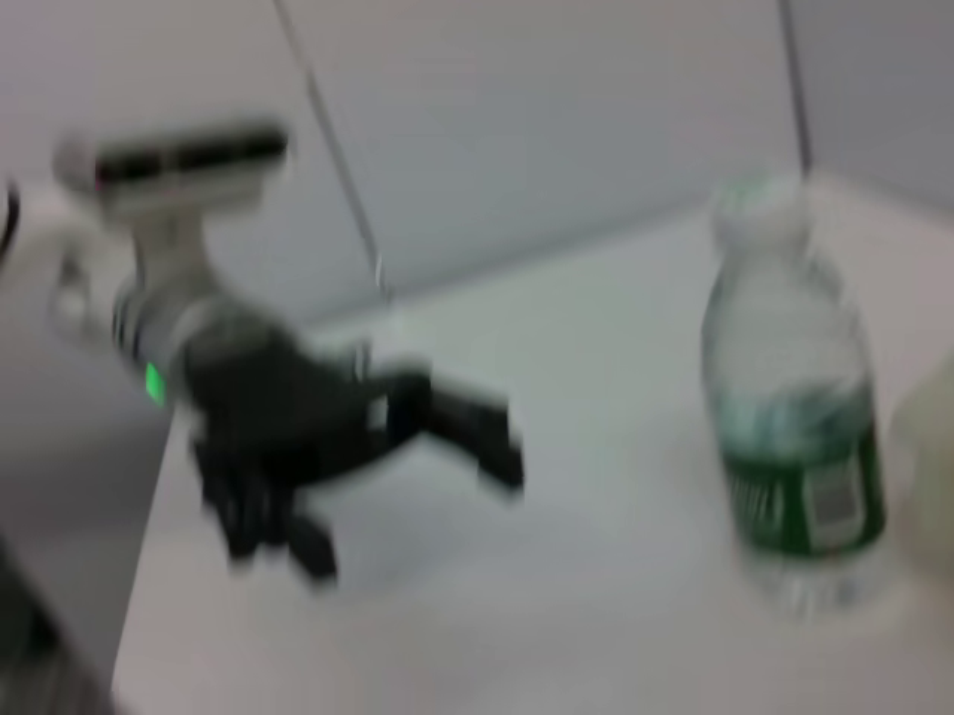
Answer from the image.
(1) Okay, and how long is the bottle?
Solution: 0.166m
(2) Tell me the distance from the camera to the bottle.
Solution: 0.311m
